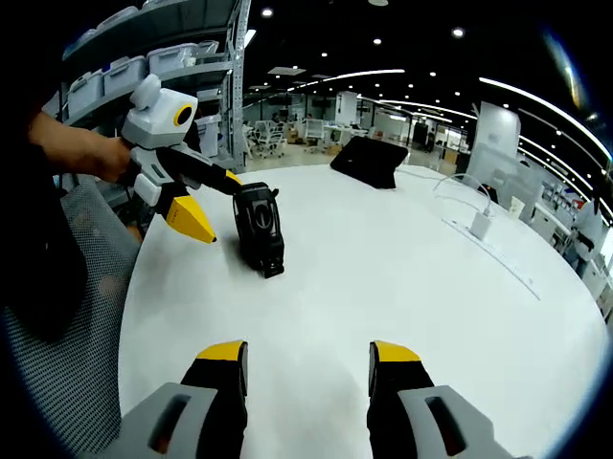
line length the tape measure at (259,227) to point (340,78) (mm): 5955
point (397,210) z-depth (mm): 392
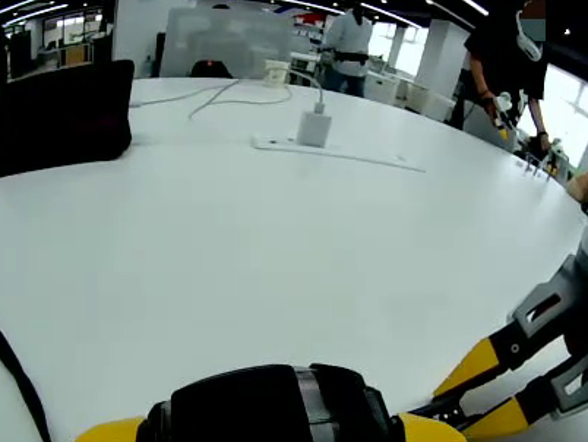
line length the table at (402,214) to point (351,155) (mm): 163
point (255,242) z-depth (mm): 261
